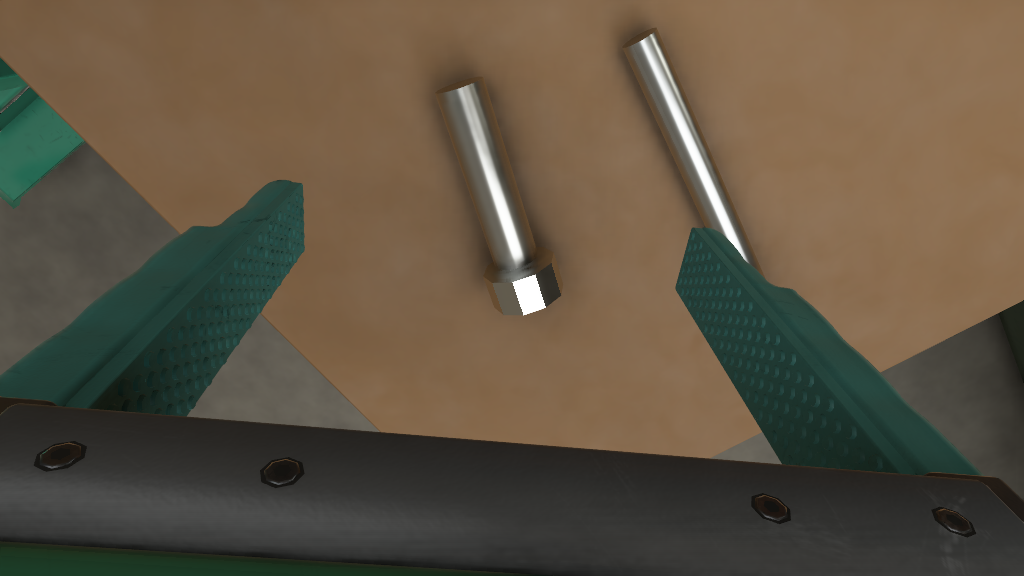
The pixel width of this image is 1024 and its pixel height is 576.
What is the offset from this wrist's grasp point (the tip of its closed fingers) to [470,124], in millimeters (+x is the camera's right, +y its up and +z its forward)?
(-13, 53, 53)

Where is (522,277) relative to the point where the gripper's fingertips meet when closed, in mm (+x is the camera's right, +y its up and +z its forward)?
(9, -12, 73)

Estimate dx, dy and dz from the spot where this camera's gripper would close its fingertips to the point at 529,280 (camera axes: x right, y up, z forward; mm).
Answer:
(13, -13, 72)

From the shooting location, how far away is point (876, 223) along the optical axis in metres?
0.310

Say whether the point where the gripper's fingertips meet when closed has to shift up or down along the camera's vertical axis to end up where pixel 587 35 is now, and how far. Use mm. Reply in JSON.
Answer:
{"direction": "up", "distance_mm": 93}

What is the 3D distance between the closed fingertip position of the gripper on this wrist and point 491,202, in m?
0.073

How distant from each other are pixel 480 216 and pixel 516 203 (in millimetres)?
18

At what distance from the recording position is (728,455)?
1.547m

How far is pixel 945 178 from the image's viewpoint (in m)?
0.301

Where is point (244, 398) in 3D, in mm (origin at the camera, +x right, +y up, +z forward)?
(-623, -257, 1423)

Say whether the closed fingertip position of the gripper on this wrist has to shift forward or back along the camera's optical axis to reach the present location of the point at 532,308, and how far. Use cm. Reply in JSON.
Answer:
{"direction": "forward", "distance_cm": 7.9}

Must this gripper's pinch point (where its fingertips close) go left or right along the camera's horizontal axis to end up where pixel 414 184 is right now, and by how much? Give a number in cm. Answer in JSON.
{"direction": "left", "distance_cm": 4.2}

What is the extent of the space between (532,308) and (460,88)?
103 mm

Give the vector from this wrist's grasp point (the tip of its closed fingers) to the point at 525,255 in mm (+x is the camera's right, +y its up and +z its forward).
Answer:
(11, -1, 83)

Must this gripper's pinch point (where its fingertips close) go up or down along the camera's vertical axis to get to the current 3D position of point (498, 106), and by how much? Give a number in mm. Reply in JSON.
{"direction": "up", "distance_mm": 66}

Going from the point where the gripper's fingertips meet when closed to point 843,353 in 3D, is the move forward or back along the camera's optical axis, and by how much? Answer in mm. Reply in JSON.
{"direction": "back", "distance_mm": 71}

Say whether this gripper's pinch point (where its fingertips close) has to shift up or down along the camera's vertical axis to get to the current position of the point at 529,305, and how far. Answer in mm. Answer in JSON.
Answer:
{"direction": "down", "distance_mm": 25}

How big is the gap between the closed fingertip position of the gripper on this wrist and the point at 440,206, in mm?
99

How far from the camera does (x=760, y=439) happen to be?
5.008 feet
